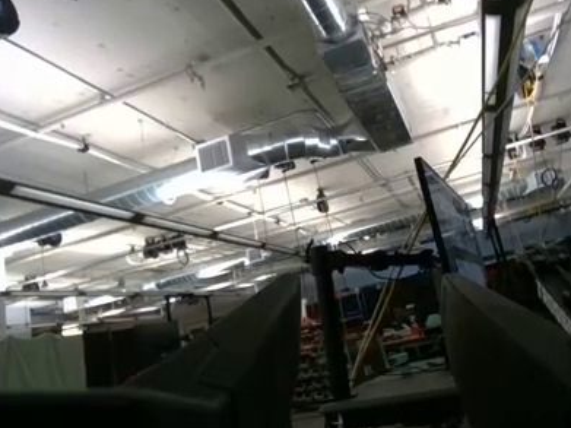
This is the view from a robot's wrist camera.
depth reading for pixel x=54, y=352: 4.5 m
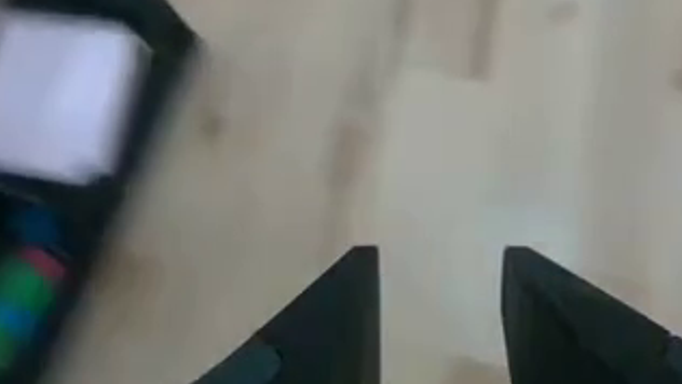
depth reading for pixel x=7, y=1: 0.4 m
